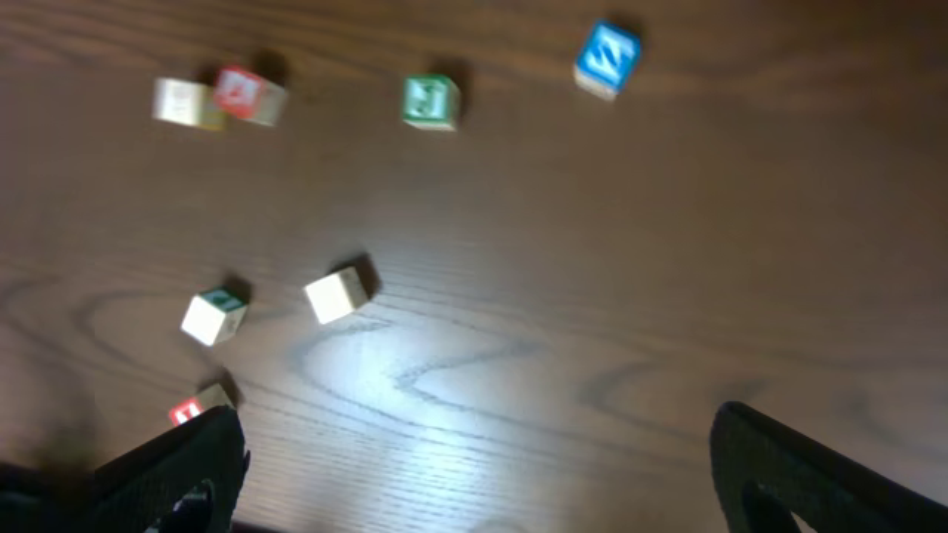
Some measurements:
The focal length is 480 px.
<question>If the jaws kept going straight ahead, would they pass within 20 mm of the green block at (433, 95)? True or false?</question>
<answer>False.</answer>
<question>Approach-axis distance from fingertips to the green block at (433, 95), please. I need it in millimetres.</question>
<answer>Roughly 258 mm.</answer>
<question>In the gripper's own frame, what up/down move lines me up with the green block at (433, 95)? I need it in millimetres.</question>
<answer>Up by 41 mm.</answer>
